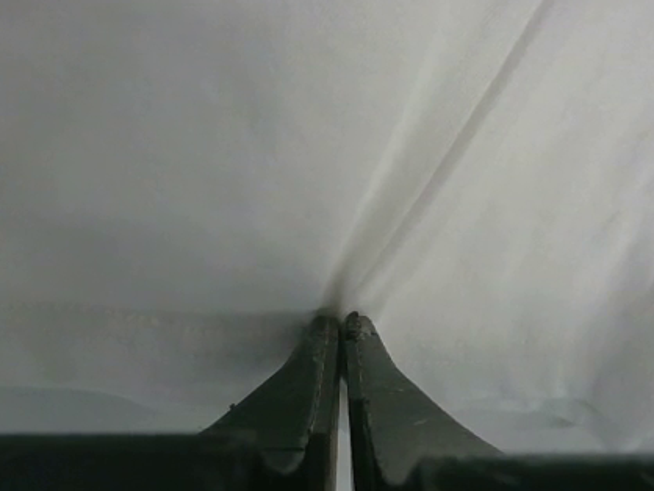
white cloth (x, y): (x=488, y=191)
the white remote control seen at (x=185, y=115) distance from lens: Not in frame.
